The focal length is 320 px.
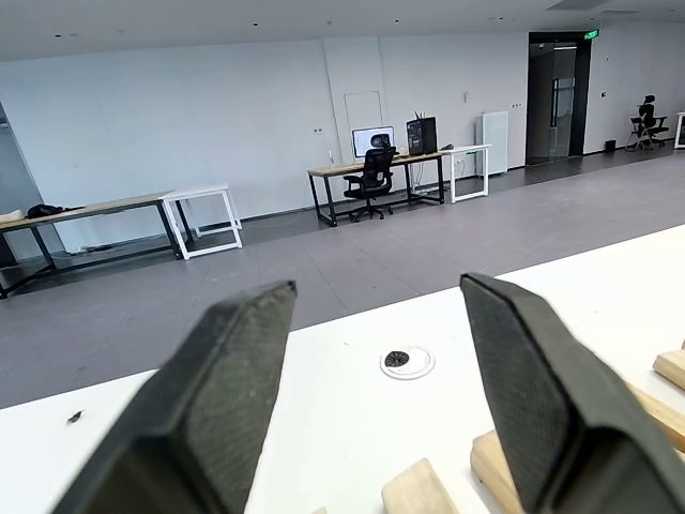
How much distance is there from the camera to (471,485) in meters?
0.223

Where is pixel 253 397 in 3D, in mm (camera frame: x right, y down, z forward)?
(-22, 27, 71)

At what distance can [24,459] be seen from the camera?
303 mm

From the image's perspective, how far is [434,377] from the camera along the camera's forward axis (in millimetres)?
327

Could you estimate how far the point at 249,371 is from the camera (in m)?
0.070

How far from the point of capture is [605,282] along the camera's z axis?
0.444 m

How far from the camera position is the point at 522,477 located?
69mm

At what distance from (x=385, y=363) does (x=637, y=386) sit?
0.219 metres

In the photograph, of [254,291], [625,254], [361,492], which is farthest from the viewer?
[625,254]

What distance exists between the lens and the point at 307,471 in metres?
0.253

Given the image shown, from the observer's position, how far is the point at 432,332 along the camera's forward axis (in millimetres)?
397

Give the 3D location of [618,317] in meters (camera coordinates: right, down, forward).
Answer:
(0.300, 0.047, 0.367)

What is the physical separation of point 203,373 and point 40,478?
1.245 ft

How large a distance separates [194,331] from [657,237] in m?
0.770

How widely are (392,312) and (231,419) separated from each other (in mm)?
397

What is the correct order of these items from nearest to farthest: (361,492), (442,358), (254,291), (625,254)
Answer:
(254,291) < (361,492) < (442,358) < (625,254)

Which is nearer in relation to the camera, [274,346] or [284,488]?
[274,346]

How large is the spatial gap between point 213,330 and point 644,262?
617mm

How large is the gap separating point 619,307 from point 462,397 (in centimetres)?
24.1

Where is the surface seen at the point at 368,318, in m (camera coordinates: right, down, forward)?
(0.022, 0.058, 0.441)

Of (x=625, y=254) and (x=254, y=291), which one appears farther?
(x=625, y=254)

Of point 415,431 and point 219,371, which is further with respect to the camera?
point 415,431

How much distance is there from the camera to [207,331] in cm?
6.6
